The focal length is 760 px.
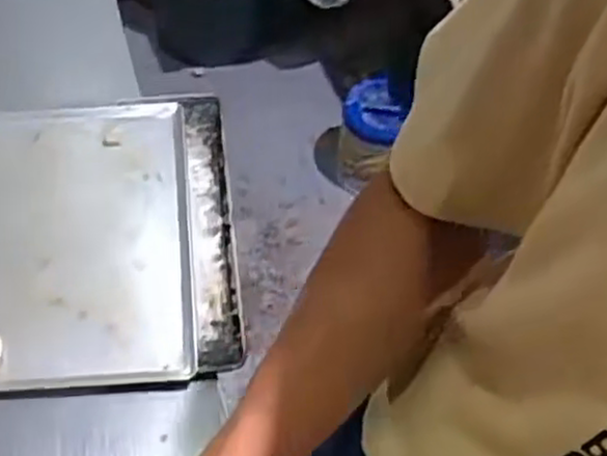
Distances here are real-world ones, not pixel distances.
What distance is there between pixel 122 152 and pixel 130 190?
2.26 inches

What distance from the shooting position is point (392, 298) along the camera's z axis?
18.20 inches

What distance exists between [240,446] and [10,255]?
1.481 ft

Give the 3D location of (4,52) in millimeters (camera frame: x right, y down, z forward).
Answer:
(-491, -290, 1220)

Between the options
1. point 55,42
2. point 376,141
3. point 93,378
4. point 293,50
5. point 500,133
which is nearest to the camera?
point 500,133

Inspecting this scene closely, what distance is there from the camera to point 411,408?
1.550 ft

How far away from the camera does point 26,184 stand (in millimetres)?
802

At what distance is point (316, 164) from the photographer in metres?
2.029

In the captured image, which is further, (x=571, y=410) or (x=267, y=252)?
(x=267, y=252)

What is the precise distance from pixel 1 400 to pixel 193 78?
158.2cm

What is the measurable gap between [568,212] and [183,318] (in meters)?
0.497

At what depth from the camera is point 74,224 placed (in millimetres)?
781

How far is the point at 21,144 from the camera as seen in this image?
83.3 cm

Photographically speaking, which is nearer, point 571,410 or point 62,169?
point 571,410

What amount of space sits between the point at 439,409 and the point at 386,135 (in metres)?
1.380

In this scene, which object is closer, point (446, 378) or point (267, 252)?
point (446, 378)

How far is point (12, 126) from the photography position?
843 millimetres

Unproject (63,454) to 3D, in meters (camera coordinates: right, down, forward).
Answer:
(-0.230, 0.218, 0.692)

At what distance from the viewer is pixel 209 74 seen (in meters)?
2.146

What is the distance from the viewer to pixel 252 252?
1.838 m

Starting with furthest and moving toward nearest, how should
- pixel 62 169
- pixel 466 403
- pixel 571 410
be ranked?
1. pixel 62 169
2. pixel 466 403
3. pixel 571 410

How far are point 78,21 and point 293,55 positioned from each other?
1015 millimetres

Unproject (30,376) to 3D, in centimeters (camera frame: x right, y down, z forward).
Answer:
(-26.3, 14.3, 69.6)
